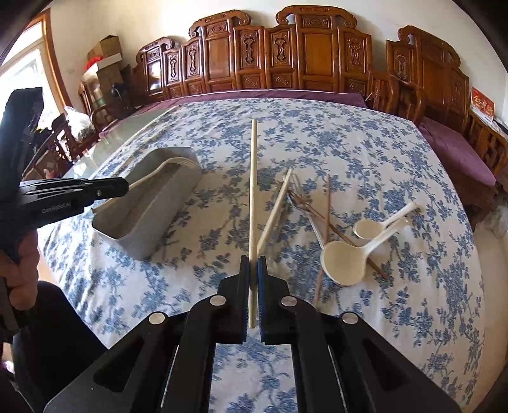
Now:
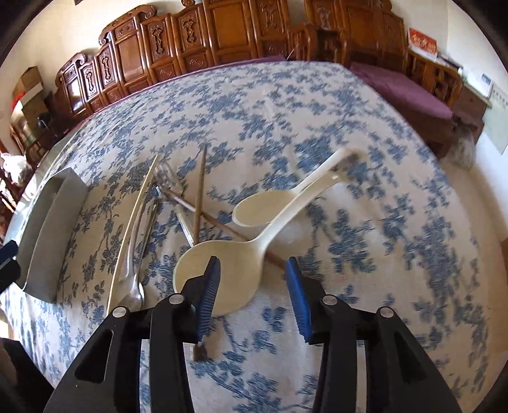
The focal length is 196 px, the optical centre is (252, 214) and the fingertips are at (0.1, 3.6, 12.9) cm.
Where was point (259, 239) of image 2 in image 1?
[364, 248]
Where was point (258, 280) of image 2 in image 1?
[363, 272]
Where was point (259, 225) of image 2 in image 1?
[366, 239]
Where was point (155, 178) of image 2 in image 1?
[288, 186]
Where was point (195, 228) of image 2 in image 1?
[326, 232]
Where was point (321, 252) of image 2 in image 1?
[393, 264]
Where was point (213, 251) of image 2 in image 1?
[342, 248]
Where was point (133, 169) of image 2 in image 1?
[257, 171]
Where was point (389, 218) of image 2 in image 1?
[431, 254]
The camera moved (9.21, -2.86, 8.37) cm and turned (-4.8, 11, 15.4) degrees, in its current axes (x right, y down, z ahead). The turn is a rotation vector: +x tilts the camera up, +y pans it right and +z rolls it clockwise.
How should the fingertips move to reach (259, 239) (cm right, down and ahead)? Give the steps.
Same point in image 1: (364, 248)
Lens distortion: too large to triangulate
Depth by eye ≈ 14.2 cm
Right of the camera = (x − centre x) × depth / focal length = (259 − 252) × 14.2 / 196 = 0.5 cm
Down from the camera = (y − centre y) × depth / focal length = (239 − 214) × 14.2 / 196 = 1.8 cm
Offset = (right, down, depth) − fingertips = (0.5, 1.8, 14.2) − (0.1, 3.6, 12.9) = (0.4, -1.8, 1.3) cm
If I closed now, would that point be between the fingertips? no
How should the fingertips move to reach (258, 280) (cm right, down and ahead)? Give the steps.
Same point in image 1: (363, 272)
Lens distortion: too large to triangulate
Depth by eye ≈ 13.1 cm
Right of the camera ≈ 0.4 cm
Down from the camera ≈ 4.6 cm
Offset = (right, down, depth) − fingertips = (0.4, 4.6, 13.1) − (0.1, 3.6, 12.9) = (0.3, 1.0, 0.2) cm
If I closed now, would that point be between the fingertips? yes
